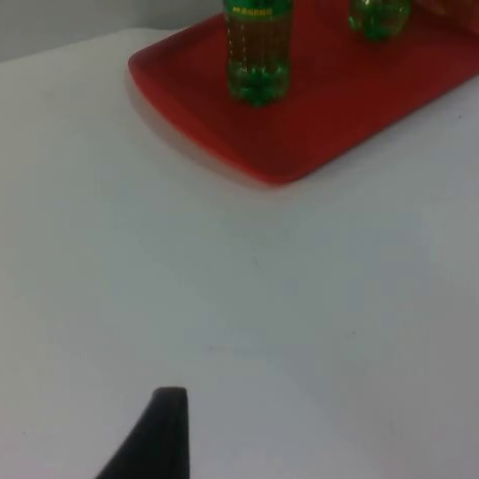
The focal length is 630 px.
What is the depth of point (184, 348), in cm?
45.8
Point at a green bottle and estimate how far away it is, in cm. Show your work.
Location: (379, 19)
Opposite edges: (349, 19), (406, 19)
Size in pixels = 406 − 349 = 57 px
True size ≈ 6.1 cm
Depth = focal length × true size / size in pixels = 630 × 6.1 / 57 = 67.4 cm
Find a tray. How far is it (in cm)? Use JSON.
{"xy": [354, 84], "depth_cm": 64.5}
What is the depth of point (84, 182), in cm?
58.2
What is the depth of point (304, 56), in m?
0.683
